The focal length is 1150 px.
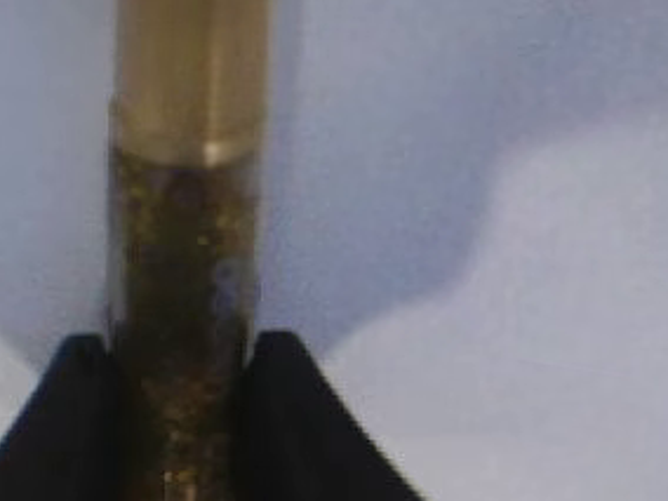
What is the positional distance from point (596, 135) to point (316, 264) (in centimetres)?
3.1

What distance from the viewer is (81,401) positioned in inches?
3.92

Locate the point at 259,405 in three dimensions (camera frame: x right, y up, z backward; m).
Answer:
(-0.007, -0.013, -0.102)

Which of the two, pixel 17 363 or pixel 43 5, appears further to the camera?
pixel 17 363

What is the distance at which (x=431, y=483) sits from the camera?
14.2 cm

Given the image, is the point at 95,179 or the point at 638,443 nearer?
the point at 95,179

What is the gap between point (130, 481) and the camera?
0.115m

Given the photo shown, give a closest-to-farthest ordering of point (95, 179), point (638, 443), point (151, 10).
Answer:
point (151, 10) < point (95, 179) < point (638, 443)

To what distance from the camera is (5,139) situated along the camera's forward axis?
0.112 metres

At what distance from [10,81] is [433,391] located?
5.9 cm

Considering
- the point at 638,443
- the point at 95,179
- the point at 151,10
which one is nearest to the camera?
the point at 151,10

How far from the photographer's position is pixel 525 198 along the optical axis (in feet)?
0.398

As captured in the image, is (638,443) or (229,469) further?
(638,443)

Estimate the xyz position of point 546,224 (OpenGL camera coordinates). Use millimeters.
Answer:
(22, 3, -123)

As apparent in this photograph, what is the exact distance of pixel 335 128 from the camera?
114 mm

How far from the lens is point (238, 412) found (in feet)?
0.361

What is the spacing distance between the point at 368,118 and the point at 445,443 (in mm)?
44

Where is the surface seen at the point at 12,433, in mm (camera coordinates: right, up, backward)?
(-26, -15, -94)

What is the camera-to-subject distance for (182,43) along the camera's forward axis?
95 millimetres

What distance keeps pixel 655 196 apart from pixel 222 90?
1.92 inches

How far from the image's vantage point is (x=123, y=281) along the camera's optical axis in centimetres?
10.8
